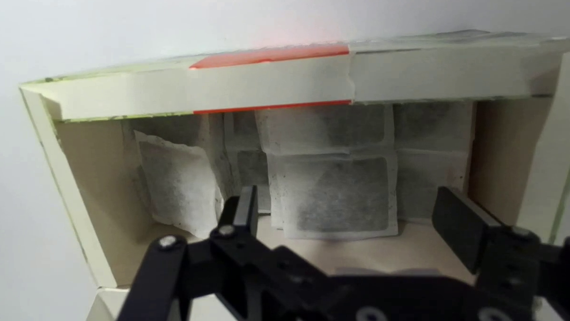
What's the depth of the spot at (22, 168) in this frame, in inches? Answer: ~13.3 in.
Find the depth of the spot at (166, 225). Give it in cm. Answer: ~26.1 cm.
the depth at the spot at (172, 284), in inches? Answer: ~3.6 in.
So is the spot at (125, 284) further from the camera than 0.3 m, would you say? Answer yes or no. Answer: No.
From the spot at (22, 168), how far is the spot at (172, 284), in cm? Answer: ~33.4 cm.
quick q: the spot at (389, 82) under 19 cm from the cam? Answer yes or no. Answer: Yes.
